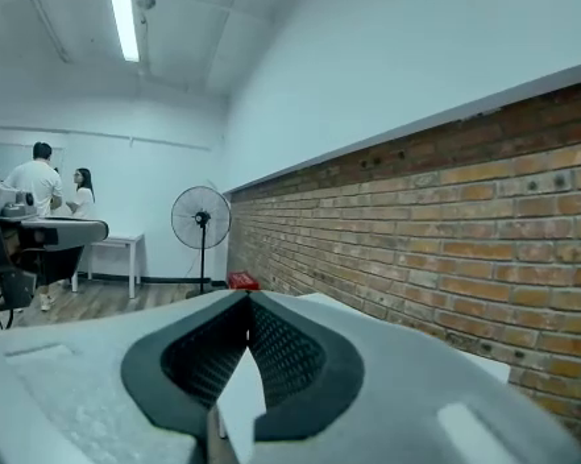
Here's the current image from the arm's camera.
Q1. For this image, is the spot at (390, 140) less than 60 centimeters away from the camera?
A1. No

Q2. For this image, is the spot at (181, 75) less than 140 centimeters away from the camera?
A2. No

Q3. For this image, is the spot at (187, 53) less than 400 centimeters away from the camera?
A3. Yes

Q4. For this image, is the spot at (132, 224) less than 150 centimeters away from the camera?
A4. No

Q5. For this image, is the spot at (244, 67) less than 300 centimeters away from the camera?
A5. Yes

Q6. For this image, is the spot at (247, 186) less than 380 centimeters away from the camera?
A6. Yes

